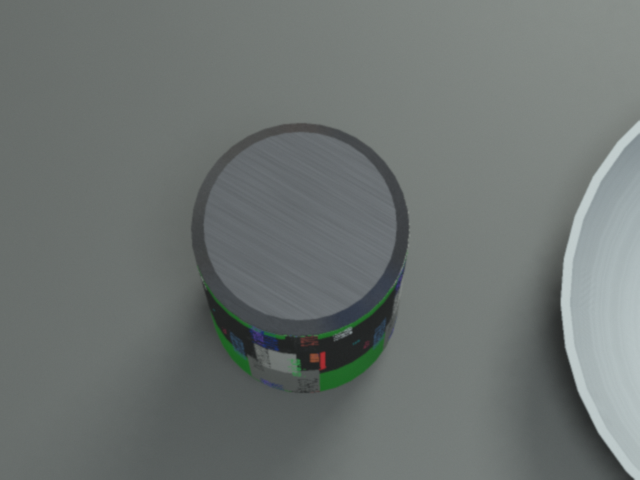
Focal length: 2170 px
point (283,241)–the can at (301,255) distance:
0.7 centimetres
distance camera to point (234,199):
65.4 centimetres
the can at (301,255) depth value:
65.0 centimetres
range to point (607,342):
74.6 centimetres
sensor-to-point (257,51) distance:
79.1 centimetres
